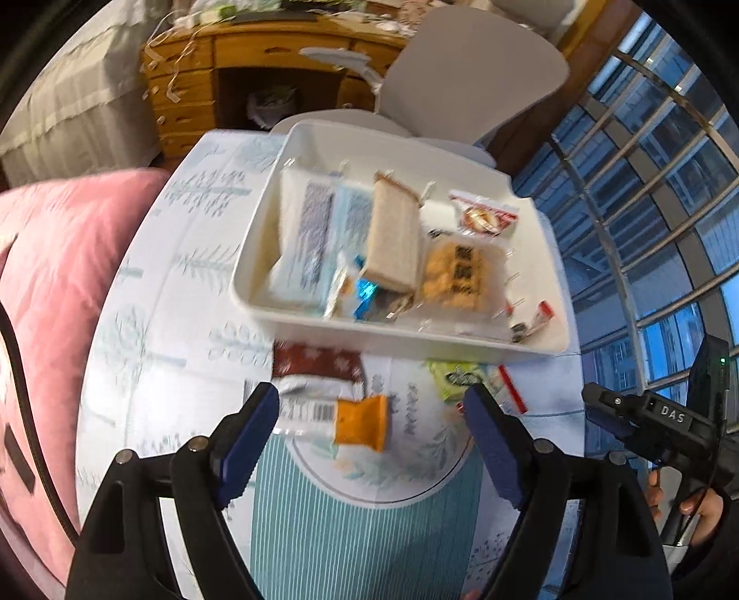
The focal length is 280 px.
[request] How much distance separates the camera from the brown-and-silver packet seen at (319, 369)?
(A) 46.9 cm
(B) 25.1 cm
[reply] B
[request] Pick the farther one: the green packet seen at (455, 376) or the grey office chair seen at (462, 83).
(A) the green packet
(B) the grey office chair
[reply] B
[request] Give me the depth of the tan packet seen at (393, 240).
(A) 39.1 cm
(B) 25.5 cm
[reply] B
[request] Estimate the camera's range to the orange-and-silver packet seen at (355, 415).
(A) 40.1 cm
(B) 24.2 cm
(C) 14.6 cm
[reply] B
